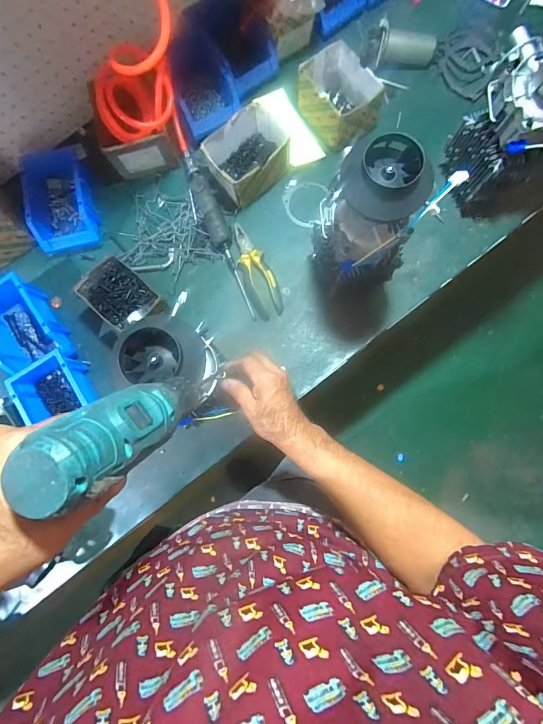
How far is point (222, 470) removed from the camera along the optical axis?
1459mm

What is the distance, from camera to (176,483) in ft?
2.377

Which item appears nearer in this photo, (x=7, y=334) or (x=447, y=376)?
(x=7, y=334)

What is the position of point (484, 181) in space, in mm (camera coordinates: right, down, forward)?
(370, -315, 640)

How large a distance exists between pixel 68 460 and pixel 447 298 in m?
1.405

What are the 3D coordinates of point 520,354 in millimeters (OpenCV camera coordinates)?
(941, -28, 1404)

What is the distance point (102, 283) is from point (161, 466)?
0.367m

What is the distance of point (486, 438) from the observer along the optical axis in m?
1.400

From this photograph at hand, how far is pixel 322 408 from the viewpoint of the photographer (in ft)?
4.658

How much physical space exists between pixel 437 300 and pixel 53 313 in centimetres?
121.7

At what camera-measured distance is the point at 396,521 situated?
1.278 ft

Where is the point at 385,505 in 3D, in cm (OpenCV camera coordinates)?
(12.2, 15.3, 40.1)

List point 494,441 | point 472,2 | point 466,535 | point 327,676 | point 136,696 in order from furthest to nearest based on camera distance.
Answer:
point 494,441 > point 472,2 > point 466,535 > point 136,696 > point 327,676

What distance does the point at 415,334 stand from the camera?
1.389m

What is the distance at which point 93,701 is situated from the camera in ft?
0.688

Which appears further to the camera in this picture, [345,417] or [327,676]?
[345,417]

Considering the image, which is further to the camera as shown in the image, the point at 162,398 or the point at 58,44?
the point at 58,44

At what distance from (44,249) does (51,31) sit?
372 millimetres

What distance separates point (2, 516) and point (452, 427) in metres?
1.453

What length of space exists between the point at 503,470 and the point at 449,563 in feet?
4.229

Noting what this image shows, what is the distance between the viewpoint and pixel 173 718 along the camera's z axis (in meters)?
0.182

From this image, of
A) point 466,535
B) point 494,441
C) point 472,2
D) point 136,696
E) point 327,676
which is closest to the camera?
point 327,676

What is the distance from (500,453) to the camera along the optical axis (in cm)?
140.6
